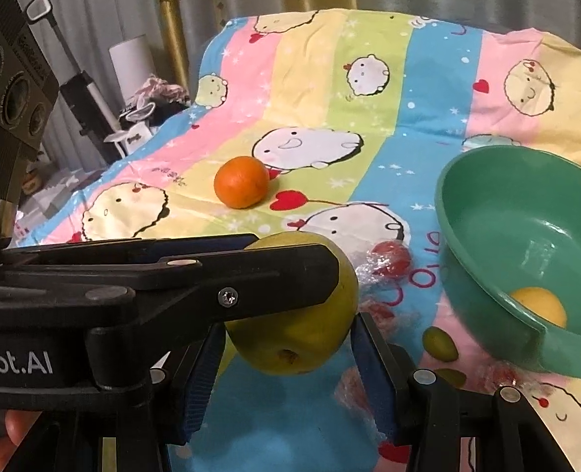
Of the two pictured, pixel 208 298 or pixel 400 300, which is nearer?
pixel 208 298

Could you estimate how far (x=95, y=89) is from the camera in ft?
3.44

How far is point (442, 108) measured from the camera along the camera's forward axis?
1.388 ft

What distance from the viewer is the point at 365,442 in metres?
0.14

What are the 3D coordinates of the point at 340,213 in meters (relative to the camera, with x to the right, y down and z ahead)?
(0.051, -0.024, 0.313)

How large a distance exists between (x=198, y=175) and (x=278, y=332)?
1.213ft

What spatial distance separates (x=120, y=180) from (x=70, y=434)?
0.47m

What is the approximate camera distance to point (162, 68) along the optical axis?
107.7cm

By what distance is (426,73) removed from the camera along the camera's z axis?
40.8cm

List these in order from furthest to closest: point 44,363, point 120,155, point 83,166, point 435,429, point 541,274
point 83,166
point 120,155
point 541,274
point 435,429
point 44,363

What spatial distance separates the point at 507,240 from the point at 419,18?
1.381 ft

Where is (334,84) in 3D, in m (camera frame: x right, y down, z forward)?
(0.078, -0.268, 0.492)

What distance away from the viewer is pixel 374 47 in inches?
17.00

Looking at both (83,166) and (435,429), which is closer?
(435,429)

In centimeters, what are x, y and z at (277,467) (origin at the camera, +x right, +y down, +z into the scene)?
(-0.7, 13.2, 13.8)

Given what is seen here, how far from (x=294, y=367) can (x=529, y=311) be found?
0.12m

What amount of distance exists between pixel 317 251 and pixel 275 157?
360 mm

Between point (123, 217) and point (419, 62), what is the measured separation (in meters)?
0.50

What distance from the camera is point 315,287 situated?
0.299 feet

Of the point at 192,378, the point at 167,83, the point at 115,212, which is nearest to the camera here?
the point at 192,378

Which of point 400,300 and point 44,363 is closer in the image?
point 44,363

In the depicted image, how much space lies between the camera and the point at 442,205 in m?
0.18

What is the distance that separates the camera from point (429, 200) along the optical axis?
12.14 inches
